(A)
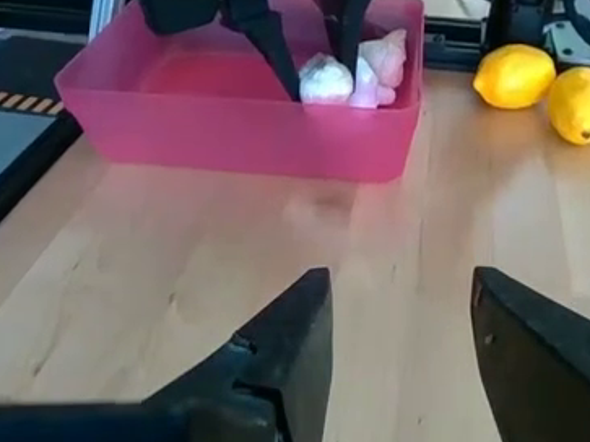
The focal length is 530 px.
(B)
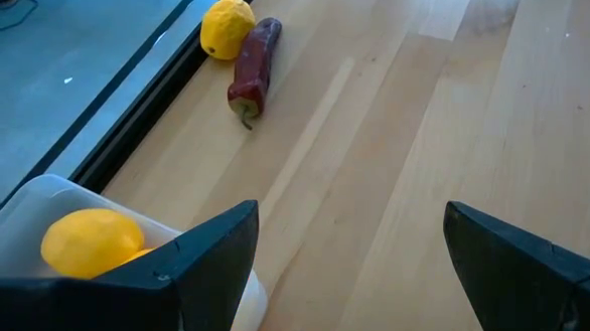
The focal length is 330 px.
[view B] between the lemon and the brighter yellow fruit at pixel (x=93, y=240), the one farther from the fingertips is the lemon.
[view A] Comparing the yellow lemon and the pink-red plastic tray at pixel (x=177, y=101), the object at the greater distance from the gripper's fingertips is the yellow lemon.
